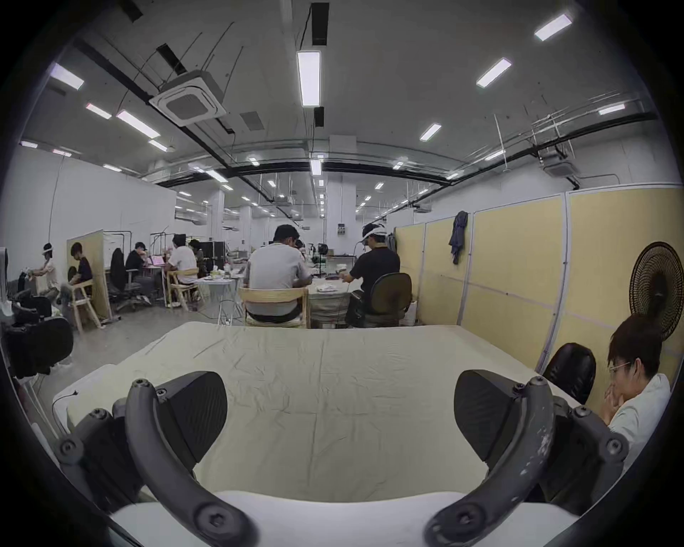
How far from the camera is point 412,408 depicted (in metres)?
0.564

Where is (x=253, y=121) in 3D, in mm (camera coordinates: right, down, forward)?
(-2889, -4947, 4897)

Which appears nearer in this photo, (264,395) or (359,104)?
(264,395)

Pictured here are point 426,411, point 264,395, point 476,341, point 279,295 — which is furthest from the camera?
point 279,295

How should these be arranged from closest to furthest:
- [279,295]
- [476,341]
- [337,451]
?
[337,451] → [476,341] → [279,295]

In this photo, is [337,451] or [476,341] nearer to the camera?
[337,451]

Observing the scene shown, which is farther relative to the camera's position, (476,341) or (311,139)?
(311,139)

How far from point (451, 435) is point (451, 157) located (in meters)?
9.272

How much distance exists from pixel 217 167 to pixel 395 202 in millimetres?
7139

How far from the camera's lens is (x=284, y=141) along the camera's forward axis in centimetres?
612.2

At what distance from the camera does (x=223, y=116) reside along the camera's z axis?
433.8cm

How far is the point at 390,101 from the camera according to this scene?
4132 millimetres

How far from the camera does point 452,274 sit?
191.3 centimetres

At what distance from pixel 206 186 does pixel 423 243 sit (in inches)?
312.78

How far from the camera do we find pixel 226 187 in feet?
21.807

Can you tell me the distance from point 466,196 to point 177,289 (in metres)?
9.087

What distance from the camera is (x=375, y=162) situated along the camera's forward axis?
6417 millimetres

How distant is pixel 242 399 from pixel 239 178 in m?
7.838

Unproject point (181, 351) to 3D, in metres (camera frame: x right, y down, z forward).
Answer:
(-0.843, 0.405, 0.785)

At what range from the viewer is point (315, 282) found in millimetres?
2930

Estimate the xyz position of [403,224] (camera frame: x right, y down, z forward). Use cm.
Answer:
(113.6, -91.3, 355.1)

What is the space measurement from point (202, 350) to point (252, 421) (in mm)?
584

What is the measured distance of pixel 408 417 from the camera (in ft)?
1.711
